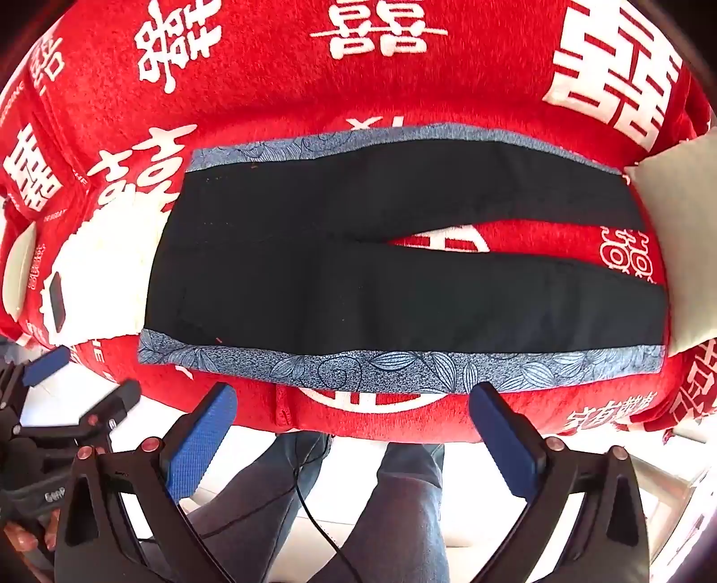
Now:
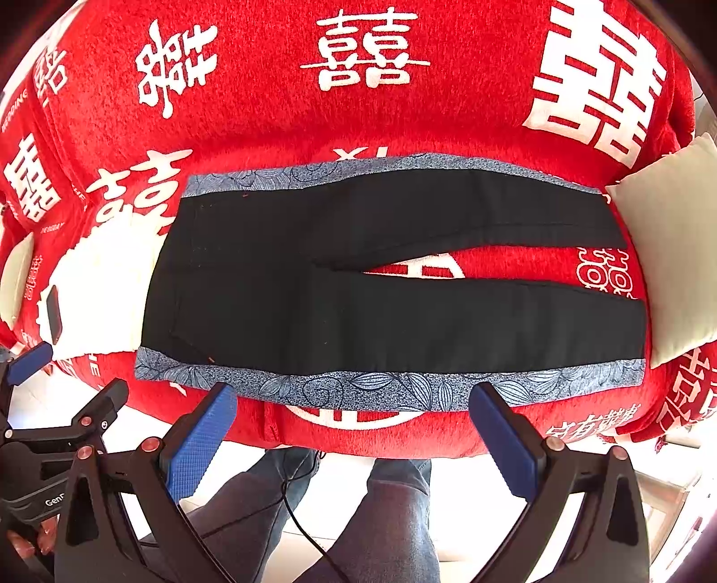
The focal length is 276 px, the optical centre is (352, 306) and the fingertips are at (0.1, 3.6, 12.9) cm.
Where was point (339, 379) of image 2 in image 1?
[358, 358]
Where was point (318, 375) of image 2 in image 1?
[334, 355]
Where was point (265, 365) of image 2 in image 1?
[277, 346]
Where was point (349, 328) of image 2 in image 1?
[368, 303]
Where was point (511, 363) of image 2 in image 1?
[538, 344]
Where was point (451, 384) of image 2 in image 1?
[477, 365]
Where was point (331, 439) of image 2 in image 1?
[347, 423]
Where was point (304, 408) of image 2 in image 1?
[319, 391]
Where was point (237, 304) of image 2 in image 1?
[246, 281]
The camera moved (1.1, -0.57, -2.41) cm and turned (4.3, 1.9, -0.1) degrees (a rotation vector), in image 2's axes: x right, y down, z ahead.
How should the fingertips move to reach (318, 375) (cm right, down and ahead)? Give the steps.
Same point in image 1: (334, 355)
Lens distortion: small
Corrected for the turn = (334, 355) rotated by (-4.3, -1.9, 0.1) degrees = (324, 377)
Disparity in x = 324 − 318 = 6 px, too small to triangulate
Depth ≈ 31.6 cm
Right of the camera ≈ -4.0 cm
Down from the camera ≈ 8.2 cm
Offset = (right, down, depth) − fingertips = (-4.0, 8.2, 31.6) − (0.1, 3.6, 12.9) = (-4.1, 4.6, 18.7) cm
Between the fingers? no
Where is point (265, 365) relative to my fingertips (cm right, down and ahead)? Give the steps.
Same point in image 1: (277, 346)
Lens distortion: small
Corrected for the turn = (277, 346) rotated by (-4.3, -1.9, 0.1) degrees = (266, 368)
Disparity in y = 368 − 365 = 3 px, too small to triangulate
Depth ≈ 32.5 cm
Right of the camera ≈ -10.8 cm
Down from the camera ≈ 7.4 cm
Offset = (right, down, depth) − fingertips = (-10.8, 7.4, 32.5) − (0.1, 3.6, 12.9) = (-10.9, 3.8, 19.6) cm
Between the fingers? no
